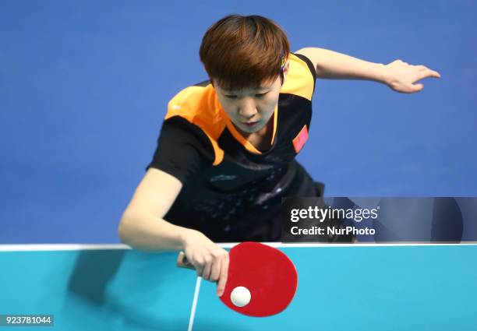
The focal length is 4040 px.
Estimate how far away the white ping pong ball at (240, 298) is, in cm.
785.0
